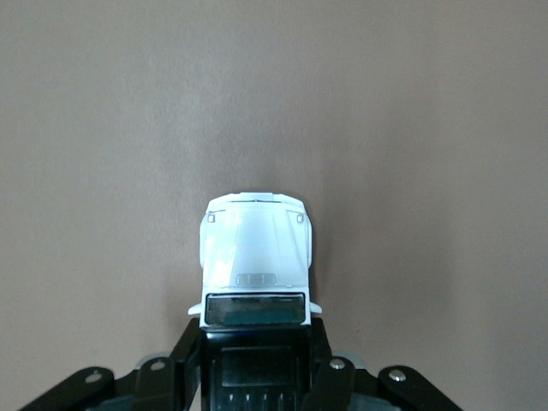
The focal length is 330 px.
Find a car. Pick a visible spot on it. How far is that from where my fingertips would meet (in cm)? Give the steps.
Where the fingertips would meet: pixel (255, 334), depth ~ 16.4 cm
Car: pixel (255, 235), depth ~ 14.5 cm
Forward = object depth - fingertip depth = 14.5 - 16.4 = -1.9 cm
Right of the fingertips ~ 0.1 cm
Down from the fingertips ~ -5.1 cm
Distance = sqrt(forward**2 + right**2 + down**2) = sqrt((-1.9)**2 + 0.1**2 + (-5.1)**2) = 5.4 cm
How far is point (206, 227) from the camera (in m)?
0.151
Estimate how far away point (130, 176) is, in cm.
16.8
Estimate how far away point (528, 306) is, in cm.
17.6
